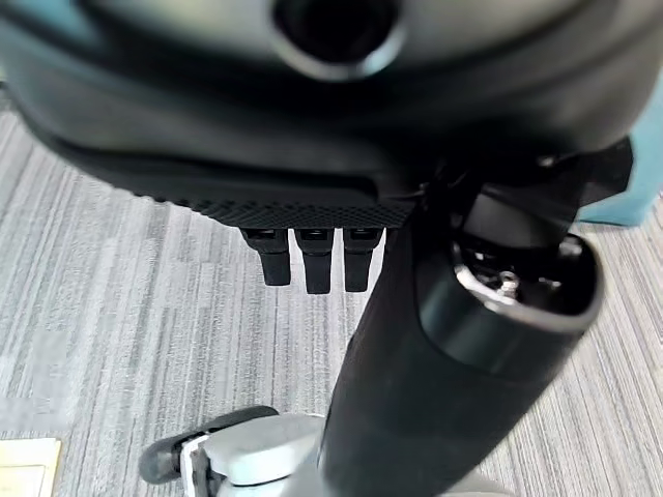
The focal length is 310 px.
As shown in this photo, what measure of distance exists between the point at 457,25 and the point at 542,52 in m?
0.012

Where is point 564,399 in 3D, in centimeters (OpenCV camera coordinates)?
(44.3, 28.2, 64.0)

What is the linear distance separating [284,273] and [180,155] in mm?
113

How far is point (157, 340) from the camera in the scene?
1.817 ft

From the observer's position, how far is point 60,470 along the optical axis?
47.8 centimetres

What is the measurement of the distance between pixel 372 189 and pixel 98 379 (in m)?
0.659

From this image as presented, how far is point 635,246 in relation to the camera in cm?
80.9

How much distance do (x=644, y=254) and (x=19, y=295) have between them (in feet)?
4.492

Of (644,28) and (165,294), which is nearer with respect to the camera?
(644,28)

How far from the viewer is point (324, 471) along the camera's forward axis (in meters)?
0.096

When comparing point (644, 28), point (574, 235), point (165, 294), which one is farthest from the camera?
point (165, 294)

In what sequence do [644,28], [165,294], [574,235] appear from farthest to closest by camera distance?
1. [165,294]
2. [574,235]
3. [644,28]

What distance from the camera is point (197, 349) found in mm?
559

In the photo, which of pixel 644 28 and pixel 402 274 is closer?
pixel 644 28

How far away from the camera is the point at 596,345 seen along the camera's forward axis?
695mm

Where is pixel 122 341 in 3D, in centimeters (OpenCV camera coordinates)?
(-38.8, 14.0, 54.5)

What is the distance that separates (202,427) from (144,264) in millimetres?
310

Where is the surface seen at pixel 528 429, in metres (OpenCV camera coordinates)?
(0.352, 0.326, 0.607)

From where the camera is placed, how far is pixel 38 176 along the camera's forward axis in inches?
23.87

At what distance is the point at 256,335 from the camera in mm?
581

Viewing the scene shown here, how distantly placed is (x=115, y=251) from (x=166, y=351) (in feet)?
0.708

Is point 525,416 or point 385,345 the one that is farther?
point 525,416

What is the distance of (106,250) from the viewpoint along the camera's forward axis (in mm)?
587
